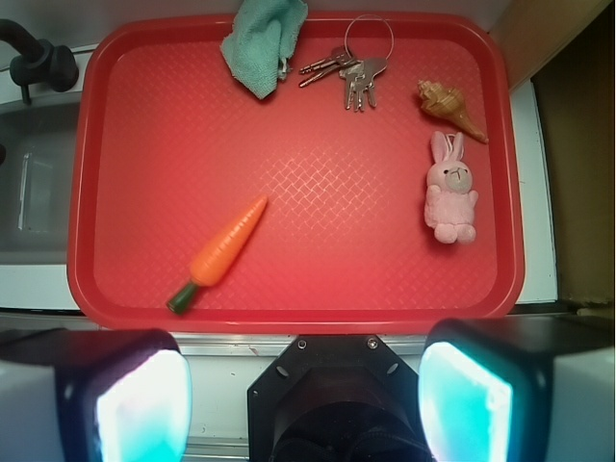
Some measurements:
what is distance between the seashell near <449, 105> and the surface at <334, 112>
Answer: Approximately 10.5cm.
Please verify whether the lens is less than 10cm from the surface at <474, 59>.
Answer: No.
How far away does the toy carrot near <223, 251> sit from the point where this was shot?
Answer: Approximately 28.4cm.
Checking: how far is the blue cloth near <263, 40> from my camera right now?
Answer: Approximately 28.6cm.
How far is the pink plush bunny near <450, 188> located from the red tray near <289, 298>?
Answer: Approximately 17.6cm.
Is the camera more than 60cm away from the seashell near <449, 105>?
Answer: No.
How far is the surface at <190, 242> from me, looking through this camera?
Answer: Approximately 30.2cm.
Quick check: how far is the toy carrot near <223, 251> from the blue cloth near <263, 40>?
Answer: Approximately 19.8cm.
